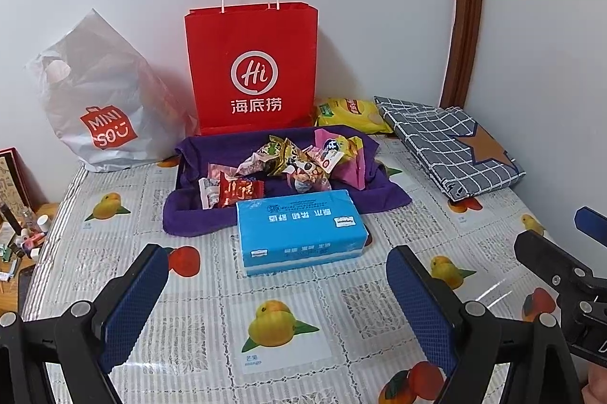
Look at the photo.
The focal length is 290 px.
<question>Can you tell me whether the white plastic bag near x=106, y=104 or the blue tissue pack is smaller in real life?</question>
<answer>blue tissue pack</answer>
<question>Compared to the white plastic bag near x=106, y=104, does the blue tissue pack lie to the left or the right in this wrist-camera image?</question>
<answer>right</answer>
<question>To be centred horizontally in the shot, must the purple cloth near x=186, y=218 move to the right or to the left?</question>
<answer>right</answer>
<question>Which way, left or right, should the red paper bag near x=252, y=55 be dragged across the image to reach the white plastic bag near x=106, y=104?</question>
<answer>left</answer>
